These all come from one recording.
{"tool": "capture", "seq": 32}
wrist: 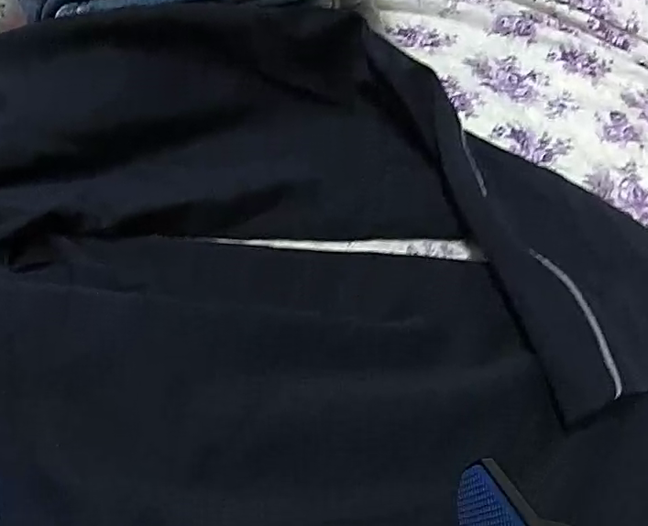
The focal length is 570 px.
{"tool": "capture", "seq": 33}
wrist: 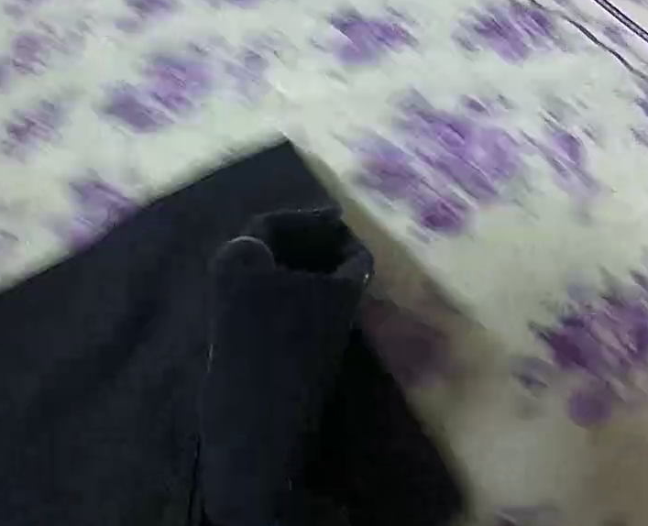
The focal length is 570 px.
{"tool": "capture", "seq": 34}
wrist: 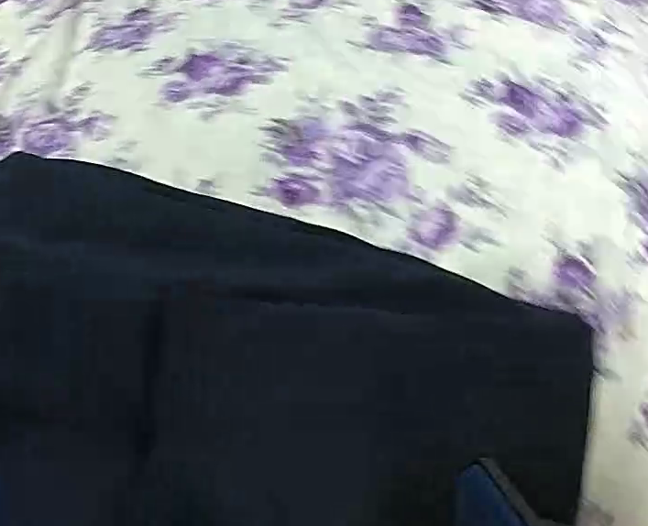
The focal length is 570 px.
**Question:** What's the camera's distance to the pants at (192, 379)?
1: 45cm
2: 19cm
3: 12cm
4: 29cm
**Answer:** 2: 19cm

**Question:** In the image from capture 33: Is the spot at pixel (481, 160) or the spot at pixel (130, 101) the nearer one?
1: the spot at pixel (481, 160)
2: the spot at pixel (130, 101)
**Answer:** 1: the spot at pixel (481, 160)

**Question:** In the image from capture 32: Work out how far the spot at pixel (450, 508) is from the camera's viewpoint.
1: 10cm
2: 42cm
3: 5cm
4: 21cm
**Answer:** 4: 21cm

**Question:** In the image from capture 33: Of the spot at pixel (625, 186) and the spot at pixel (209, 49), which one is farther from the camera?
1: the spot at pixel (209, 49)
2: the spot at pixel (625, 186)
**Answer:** 1: the spot at pixel (209, 49)

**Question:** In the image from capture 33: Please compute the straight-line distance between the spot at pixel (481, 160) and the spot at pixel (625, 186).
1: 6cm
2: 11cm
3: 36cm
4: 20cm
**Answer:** 1: 6cm

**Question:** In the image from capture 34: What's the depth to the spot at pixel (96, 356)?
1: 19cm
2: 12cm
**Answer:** 1: 19cm

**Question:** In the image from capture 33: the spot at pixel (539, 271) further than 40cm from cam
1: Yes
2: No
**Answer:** 2: No

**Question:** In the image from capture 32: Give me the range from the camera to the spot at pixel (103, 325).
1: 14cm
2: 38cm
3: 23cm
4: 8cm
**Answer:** 3: 23cm

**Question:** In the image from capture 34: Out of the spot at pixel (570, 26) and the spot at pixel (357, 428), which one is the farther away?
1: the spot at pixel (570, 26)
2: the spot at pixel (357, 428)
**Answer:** 1: the spot at pixel (570, 26)

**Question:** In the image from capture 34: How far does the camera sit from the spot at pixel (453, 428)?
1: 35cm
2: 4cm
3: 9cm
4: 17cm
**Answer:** 4: 17cm

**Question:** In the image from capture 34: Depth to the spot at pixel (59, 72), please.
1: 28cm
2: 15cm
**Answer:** 1: 28cm

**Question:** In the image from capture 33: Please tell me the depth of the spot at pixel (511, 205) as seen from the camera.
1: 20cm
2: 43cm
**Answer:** 1: 20cm

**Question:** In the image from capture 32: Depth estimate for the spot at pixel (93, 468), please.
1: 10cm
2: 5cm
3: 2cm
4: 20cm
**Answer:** 4: 20cm

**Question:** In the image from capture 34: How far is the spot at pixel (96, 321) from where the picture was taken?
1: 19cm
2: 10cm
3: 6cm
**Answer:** 1: 19cm

